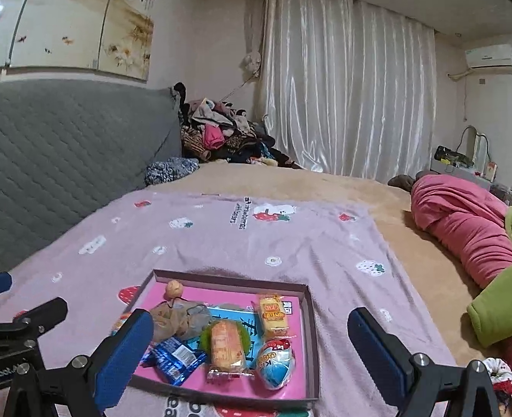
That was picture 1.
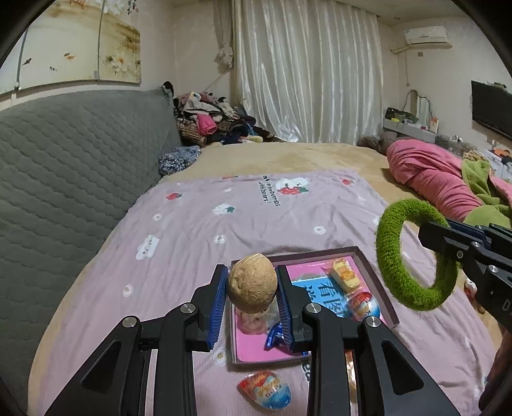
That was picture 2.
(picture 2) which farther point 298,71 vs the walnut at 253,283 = point 298,71
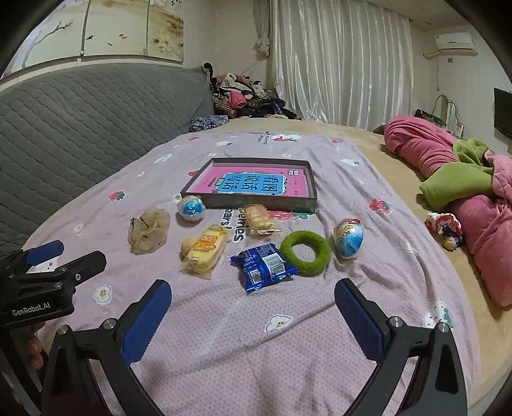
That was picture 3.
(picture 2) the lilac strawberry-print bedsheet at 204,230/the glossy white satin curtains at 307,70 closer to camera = lilac strawberry-print bedsheet
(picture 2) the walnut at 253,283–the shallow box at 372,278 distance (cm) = 39.1
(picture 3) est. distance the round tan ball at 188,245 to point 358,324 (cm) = 27.0
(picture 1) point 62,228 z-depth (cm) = 63.0
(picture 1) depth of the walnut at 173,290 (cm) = 38.8
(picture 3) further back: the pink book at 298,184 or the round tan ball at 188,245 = pink book
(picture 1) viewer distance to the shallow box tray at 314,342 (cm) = 30.0
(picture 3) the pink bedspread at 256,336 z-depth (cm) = 19.1
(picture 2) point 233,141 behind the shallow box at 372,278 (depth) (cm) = 130.3
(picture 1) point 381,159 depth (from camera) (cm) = 248.3
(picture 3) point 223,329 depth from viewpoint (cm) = 19.6
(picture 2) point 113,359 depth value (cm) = 4.6
